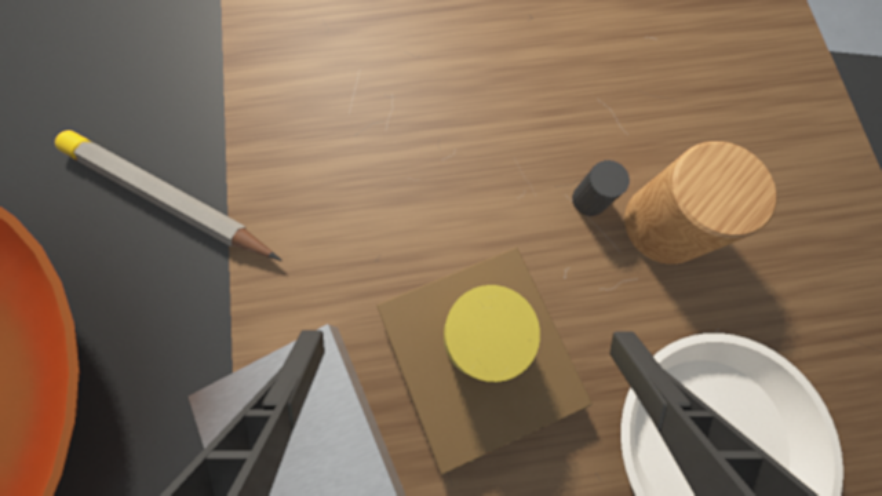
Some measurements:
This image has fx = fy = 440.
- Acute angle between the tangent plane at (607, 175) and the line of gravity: 90 deg
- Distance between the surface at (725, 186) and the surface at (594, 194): 2 inches
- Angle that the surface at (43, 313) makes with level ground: 36 deg
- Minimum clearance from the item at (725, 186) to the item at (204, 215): 6 inches
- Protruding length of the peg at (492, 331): 1 inch
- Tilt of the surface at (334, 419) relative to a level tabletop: 16 deg
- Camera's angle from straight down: 15 deg
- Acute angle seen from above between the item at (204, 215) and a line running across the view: 28 deg
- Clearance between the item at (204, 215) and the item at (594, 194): 5 inches
